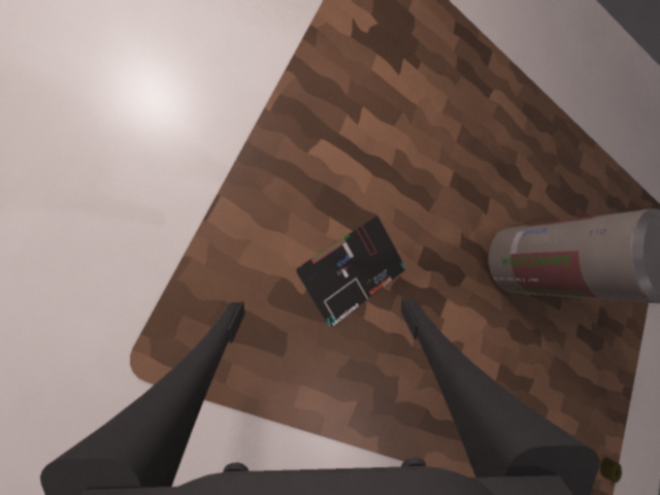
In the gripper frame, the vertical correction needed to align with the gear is 274 millimeters down.
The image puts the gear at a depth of 366 millimeters.
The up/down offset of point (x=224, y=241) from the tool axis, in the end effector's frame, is 10 millimeters up.
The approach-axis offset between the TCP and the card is 103 millimeters.
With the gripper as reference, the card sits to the right.
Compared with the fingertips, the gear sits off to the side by 321 millimeters to the right.
